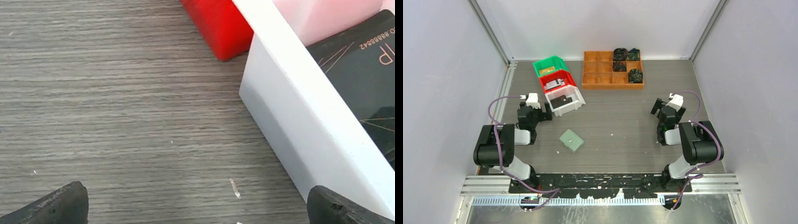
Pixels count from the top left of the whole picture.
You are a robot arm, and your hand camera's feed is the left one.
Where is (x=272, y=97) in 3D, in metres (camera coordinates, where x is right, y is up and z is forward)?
(0.032, 0.006, 0.160)

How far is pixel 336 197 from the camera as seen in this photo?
0.12m

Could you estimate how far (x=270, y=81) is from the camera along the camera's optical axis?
155mm

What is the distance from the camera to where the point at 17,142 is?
7.38 inches

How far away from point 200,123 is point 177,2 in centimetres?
7.9

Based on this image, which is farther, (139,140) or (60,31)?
(60,31)

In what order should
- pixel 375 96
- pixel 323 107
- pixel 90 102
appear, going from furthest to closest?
pixel 90 102 > pixel 375 96 > pixel 323 107

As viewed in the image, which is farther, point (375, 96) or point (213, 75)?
point (213, 75)

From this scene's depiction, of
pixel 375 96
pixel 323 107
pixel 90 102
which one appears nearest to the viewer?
pixel 323 107

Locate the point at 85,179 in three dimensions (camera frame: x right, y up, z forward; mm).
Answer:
(-55, -33, 180)

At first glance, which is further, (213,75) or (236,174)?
(213,75)

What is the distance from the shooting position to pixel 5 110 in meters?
0.20

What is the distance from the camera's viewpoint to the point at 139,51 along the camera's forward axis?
0.21 m

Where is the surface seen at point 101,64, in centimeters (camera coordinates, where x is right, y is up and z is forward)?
(-5.3, 2.5, 20.8)

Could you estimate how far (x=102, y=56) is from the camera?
0.21 metres

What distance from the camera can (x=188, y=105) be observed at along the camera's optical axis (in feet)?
0.65

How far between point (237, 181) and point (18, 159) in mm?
110

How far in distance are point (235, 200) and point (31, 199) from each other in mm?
99

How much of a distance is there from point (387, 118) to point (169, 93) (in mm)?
109

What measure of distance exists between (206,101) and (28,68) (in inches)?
3.93

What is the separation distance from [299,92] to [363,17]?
100 mm

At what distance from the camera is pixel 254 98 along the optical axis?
0.593ft

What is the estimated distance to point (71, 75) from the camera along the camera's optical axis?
205 millimetres
